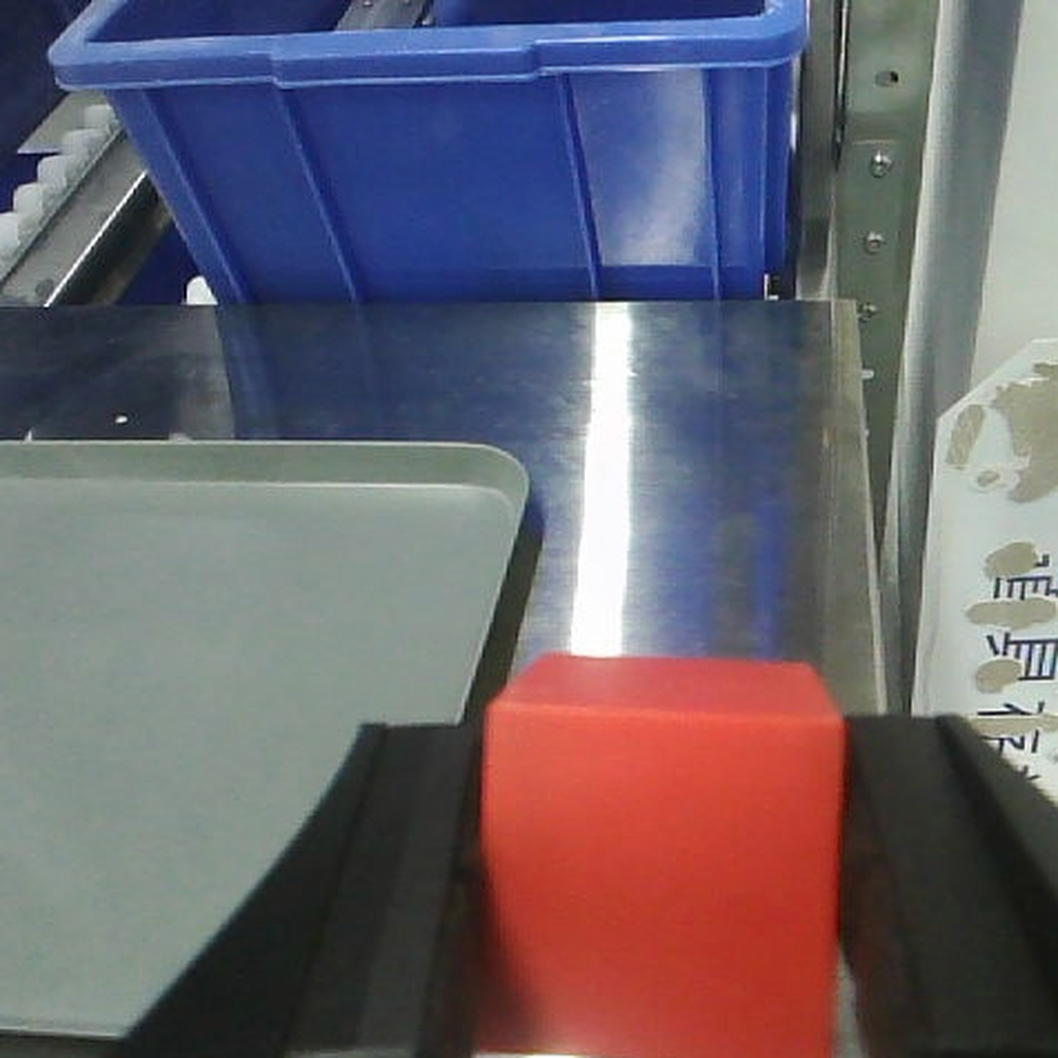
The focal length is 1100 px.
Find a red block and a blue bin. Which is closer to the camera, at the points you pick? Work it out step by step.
Red block: pixel (661, 810), depth: about 9.8 cm
Blue bin: pixel (512, 150), depth: about 52.5 cm
Comparison: 9.8 < 52.5
Closer to the camera: red block
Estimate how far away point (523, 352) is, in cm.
54.2
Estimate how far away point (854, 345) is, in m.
0.534
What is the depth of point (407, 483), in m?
0.460
